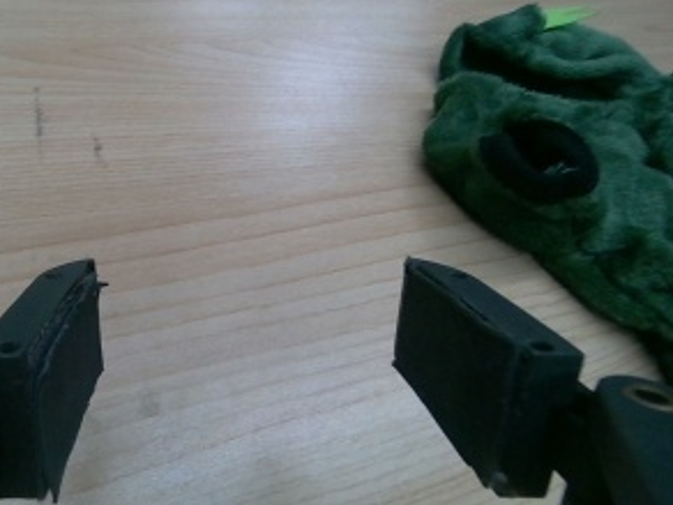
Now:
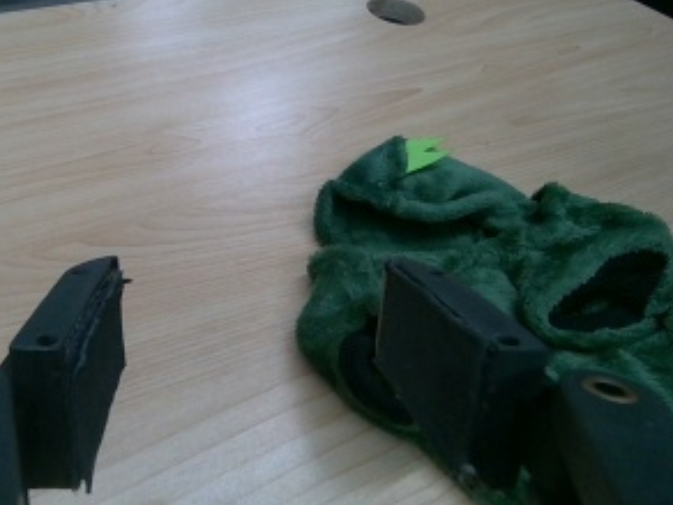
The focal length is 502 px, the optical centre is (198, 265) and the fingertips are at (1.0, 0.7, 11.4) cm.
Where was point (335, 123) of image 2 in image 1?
out of view
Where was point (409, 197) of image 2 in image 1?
[544, 51]
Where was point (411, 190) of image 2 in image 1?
[547, 45]
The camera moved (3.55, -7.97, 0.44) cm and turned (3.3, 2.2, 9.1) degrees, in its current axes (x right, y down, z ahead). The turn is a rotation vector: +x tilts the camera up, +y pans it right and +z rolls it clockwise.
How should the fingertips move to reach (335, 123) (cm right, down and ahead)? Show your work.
Match in image 1: out of view, so can't triangulate
Depth by eye ≈ 31.5 cm
Right of the camera = (x - centre x) * depth / focal length = (335 - 198) * 31.5 / 502 = 8.6 cm
Down from the camera = (y - centre y) * depth / focal length = (123 - 265) * 31.5 / 502 = -8.9 cm
From the fingertips = (right, down, depth) - fingertips = (8.6, -8.9, 31.5) - (1.0, 0.7, 11.4) = (7.6, -9.6, 20.1) cm
Between the fingers? no
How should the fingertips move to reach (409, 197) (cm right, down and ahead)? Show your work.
Match in image 1: (544, 51)
Lens distortion: small
With the camera's turn undone = (544, 51) rotated by (-3.3, -2.2, -9.1) degrees = (475, 41)
Disparity in y = 41 - 197 = -156 px
Pixels from centre = 41 - 265 = -224 px
Depth = (focal length * move down - pixels from centre * move ahead) / disparity = (502 * (-7.97) - (-224) * 0.44) / (-156) = (-4000.94 - (-98.56)) / (-156) = -3902.38 / (-156) = 25.0 cm
Right of the camera = (x - centre x) * depth / focal length = (409 - 198) * 25.0 / 502 = 10.5 cm
Down from the camera = (y - centre y) * depth / focal length = (197 - 265) * 25.0 / 502 = -3.4 cm
From the fingertips = (right, down, depth) - fingertips = (10.5, -3.4, 25.0) - (1.0, 0.7, 11.4) = (9.5, -4.1, 13.6) cm
Between the fingers? no
